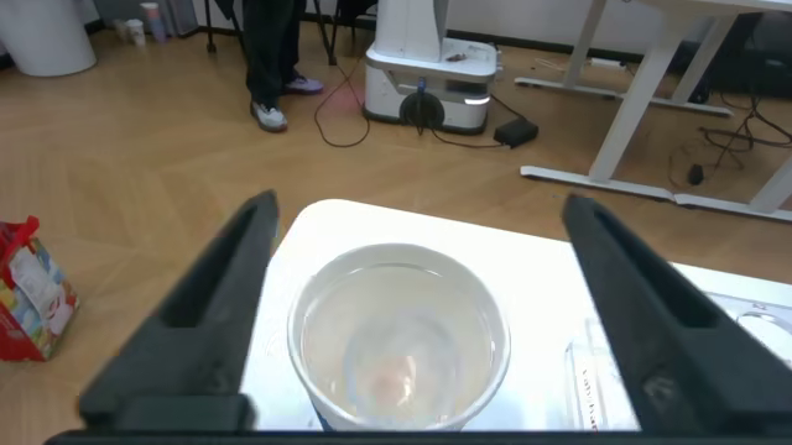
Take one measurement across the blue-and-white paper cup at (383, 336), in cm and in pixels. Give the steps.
Actual span ≈ 7.2 cm
Edges: (290, 336), (509, 336)
Span in the image = 509 - 290 = 219 px
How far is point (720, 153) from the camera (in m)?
1.86
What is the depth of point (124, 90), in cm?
195.8
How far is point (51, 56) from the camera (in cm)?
197.8
